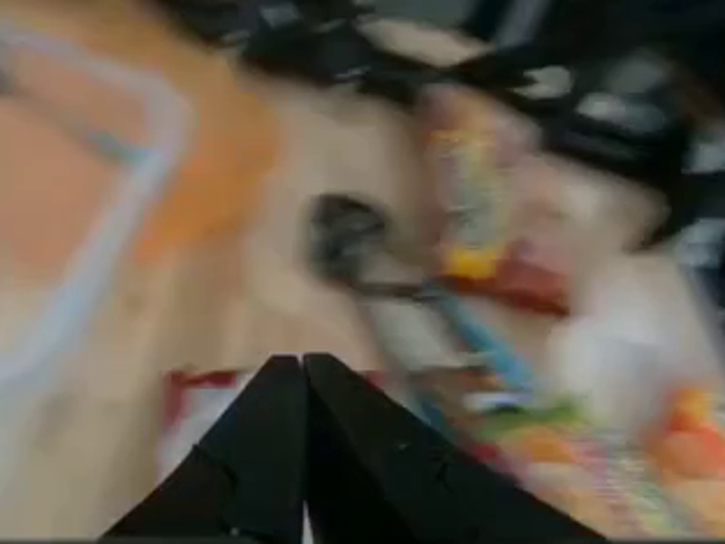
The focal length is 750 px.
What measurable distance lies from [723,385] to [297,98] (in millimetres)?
382

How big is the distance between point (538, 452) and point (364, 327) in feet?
0.435

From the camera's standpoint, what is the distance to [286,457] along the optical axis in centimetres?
7.3

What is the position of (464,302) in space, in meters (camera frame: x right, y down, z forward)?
(0.066, 0.020, 0.521)

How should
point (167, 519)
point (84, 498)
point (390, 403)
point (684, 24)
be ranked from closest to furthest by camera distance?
point (167, 519) < point (390, 403) < point (84, 498) < point (684, 24)

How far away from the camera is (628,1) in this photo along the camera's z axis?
40.1cm

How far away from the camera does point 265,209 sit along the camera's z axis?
0.515m

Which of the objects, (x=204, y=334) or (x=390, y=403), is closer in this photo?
(x=390, y=403)

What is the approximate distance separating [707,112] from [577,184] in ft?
0.831

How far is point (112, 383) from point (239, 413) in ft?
1.035

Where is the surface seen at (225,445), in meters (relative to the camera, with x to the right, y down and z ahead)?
(-0.014, 0.017, 0.074)

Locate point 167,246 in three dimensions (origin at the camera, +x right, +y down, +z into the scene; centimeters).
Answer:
(-12.2, -1.6, 45.5)

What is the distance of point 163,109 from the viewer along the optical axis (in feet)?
1.788

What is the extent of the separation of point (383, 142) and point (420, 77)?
0.094m

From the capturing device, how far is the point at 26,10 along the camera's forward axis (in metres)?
0.542

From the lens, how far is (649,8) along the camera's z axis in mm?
398

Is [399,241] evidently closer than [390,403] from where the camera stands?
No

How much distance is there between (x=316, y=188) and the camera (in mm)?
554

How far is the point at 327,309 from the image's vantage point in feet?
1.543

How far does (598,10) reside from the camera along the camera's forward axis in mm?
419

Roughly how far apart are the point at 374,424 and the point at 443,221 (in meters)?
0.474

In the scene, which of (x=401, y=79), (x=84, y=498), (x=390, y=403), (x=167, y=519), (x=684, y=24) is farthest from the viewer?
(x=401, y=79)

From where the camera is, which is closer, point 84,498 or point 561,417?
point 84,498
